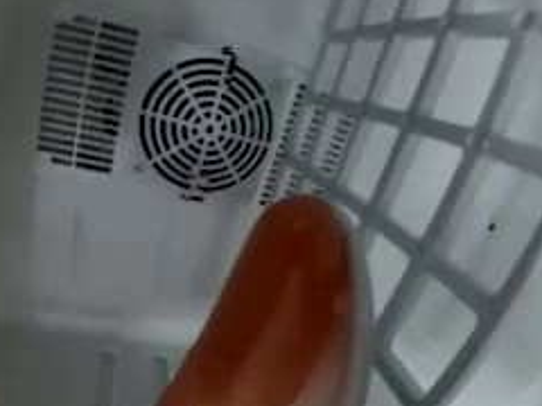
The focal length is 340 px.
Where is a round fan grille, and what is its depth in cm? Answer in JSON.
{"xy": [204, 125], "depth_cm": 19.0}
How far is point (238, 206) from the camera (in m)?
0.221
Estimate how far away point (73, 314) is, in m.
0.229
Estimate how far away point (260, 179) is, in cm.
21.6
